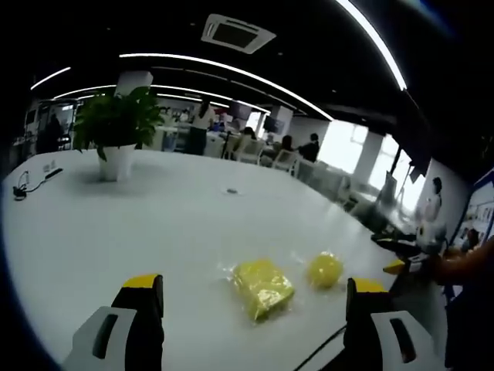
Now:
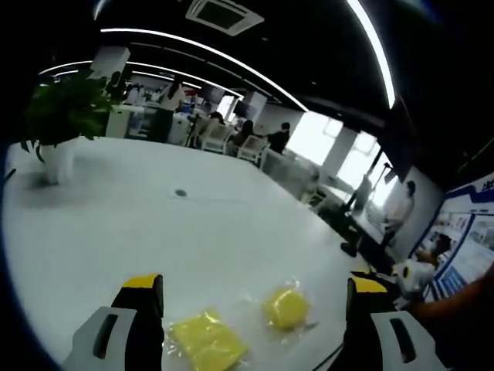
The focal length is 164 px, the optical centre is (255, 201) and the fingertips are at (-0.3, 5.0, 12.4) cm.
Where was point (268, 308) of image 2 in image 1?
[312, 267]
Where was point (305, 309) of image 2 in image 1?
[340, 271]
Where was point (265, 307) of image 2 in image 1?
[310, 267]
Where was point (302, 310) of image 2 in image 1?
[339, 269]
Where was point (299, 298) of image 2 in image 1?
[336, 261]
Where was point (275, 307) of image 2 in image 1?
[318, 266]
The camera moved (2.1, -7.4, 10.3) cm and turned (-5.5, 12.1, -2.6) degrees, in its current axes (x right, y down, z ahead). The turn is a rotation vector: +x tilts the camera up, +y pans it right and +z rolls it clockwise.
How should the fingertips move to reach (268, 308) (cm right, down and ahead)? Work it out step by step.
Same point in image 1: (312, 267)
Lens distortion: too large to triangulate
Estimated depth ≈ 24.4 cm
Right of the camera ≈ 2.2 cm
Down from the camera ≈ 18.7 cm
Offset = (right, down, depth) - fingertips = (2.2, 18.7, 24.4) - (-0.3, 5.0, 12.4) = (2.5, 13.7, 12.0) cm
If I closed now, would that point be between the fingertips? no
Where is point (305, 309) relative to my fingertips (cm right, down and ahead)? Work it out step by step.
Same point in image 1: (340, 271)
Lens distortion: too large to triangulate
Estimated depth ≈ 24.7 cm
Right of the camera ≈ 9.3 cm
Down from the camera ≈ 20.1 cm
Offset = (right, down, depth) - fingertips = (9.3, 20.1, 24.7) - (-0.3, 5.0, 12.4) = (9.6, 15.1, 12.3) cm
If I closed now, would that point be between the fingertips? no
